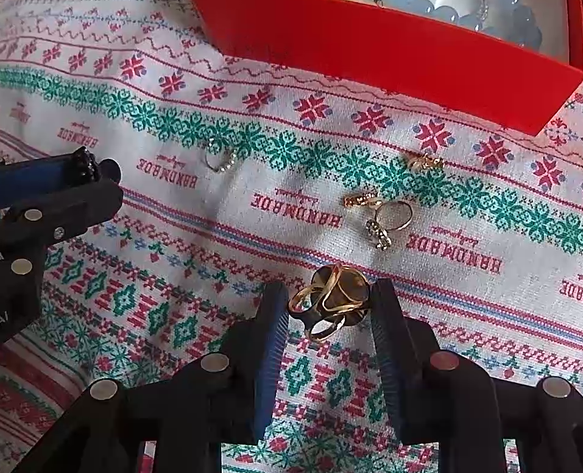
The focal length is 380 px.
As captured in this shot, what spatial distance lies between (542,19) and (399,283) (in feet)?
0.452

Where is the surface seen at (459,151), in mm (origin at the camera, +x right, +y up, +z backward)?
(74, 37, -150)

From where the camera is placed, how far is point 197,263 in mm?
166

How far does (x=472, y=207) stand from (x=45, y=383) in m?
0.225

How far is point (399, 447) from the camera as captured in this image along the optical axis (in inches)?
4.79

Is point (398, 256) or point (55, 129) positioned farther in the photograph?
point (55, 129)

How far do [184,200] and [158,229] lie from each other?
19 mm

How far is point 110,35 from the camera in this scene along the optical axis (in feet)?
0.648

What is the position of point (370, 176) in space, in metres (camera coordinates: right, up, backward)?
(0.034, 0.026, -0.158)

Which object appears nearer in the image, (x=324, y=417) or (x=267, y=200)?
(x=324, y=417)

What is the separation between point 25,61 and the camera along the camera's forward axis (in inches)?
8.01

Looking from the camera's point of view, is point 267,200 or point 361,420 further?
point 267,200

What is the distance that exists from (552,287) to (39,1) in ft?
1.344

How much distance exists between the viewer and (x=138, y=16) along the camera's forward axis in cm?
19.3

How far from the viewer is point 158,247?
6.73 inches

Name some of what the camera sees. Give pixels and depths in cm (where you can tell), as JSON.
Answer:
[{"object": "large gold ring", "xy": [331, 300]}, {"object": "silver ring", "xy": [220, 160]}, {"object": "red box", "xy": [392, 53], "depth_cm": 13.9}]

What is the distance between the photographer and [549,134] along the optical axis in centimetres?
14.8

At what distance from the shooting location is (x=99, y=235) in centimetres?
17.4
